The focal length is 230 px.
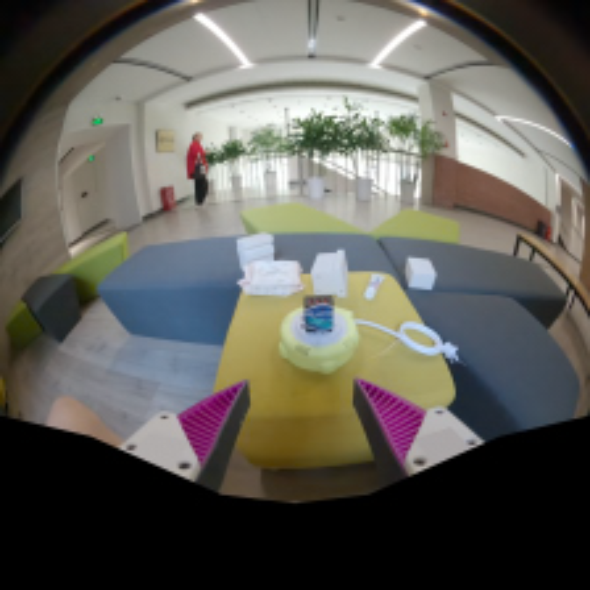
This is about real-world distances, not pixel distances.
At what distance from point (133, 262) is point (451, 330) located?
1.36 metres

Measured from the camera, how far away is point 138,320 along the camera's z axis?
0.92 metres

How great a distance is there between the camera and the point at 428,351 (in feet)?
1.20

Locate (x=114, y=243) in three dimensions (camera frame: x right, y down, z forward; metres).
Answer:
(-1.477, -0.415, 1.402)

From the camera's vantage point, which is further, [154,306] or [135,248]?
[135,248]

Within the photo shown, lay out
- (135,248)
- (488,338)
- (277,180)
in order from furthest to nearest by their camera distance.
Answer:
(277,180) → (135,248) → (488,338)

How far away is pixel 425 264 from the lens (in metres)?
0.64

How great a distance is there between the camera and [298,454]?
350 millimetres

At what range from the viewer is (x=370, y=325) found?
17.12 inches

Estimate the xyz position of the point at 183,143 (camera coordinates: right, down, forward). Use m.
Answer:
(-3.015, -4.049, 4.608)

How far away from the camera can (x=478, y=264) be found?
29.37 inches

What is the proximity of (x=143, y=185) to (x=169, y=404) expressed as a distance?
16.583 ft

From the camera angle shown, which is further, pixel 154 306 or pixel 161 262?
pixel 161 262

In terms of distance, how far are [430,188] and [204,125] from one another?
6423mm

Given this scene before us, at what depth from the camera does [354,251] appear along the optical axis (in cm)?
87.3

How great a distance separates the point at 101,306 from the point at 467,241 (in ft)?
12.48

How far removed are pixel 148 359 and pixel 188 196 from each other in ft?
19.65

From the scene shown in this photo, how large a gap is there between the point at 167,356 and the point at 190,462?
3.428 ft

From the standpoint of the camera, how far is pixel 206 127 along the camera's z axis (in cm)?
527.4

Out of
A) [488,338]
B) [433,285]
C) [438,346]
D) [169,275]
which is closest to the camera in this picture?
[438,346]

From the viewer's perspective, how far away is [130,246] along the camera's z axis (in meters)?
2.76

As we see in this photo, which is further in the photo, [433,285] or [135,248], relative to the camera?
[135,248]

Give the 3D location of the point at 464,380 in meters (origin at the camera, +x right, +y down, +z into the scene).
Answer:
(0.383, 0.195, 0.384)
